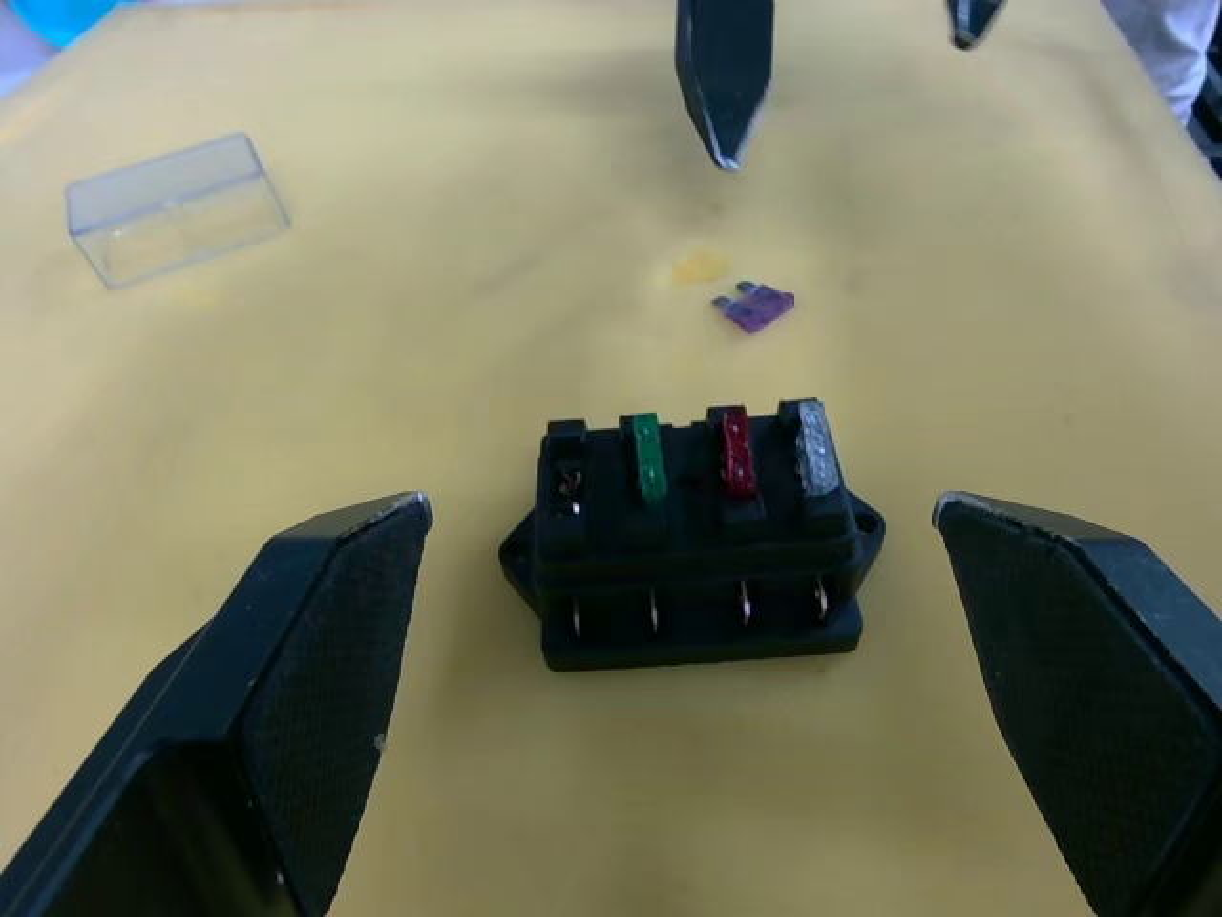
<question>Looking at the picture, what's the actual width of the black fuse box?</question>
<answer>46 mm</answer>
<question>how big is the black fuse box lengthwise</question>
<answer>83 mm</answer>
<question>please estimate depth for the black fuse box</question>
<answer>140 mm</answer>
